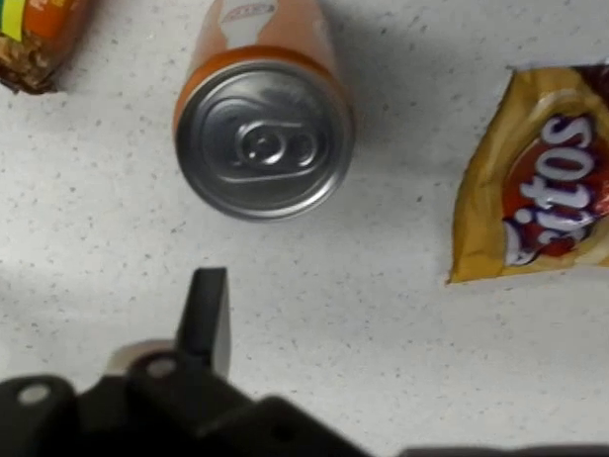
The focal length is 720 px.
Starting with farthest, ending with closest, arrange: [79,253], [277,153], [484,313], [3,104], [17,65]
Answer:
[484,313], [79,253], [3,104], [17,65], [277,153]

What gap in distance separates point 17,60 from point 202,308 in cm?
18.8

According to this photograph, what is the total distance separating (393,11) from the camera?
0.301 meters

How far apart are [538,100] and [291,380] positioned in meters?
0.209

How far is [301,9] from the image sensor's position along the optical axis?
0.793 feet

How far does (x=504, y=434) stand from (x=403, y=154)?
7.81 inches

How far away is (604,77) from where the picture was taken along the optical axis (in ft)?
0.955

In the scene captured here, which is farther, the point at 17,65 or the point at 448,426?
the point at 448,426

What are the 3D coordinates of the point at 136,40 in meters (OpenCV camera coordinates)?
(-0.071, -0.080, 0.302)

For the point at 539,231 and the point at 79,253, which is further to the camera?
the point at 79,253

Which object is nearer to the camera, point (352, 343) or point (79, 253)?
point (79, 253)

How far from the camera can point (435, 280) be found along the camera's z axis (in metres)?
0.375

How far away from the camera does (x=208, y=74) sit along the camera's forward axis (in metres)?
0.193

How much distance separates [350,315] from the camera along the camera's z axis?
385mm

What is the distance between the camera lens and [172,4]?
11.63 inches

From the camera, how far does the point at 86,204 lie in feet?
1.125

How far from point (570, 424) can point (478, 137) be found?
0.660ft

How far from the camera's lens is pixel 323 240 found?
0.359 meters

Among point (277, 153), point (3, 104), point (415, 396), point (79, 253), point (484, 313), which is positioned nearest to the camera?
point (277, 153)

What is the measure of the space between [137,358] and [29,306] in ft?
0.921

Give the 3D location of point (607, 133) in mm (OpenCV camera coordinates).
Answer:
(124, -39, 297)

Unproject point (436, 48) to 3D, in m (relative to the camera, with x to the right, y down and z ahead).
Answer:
(0.057, -0.077, 0.310)
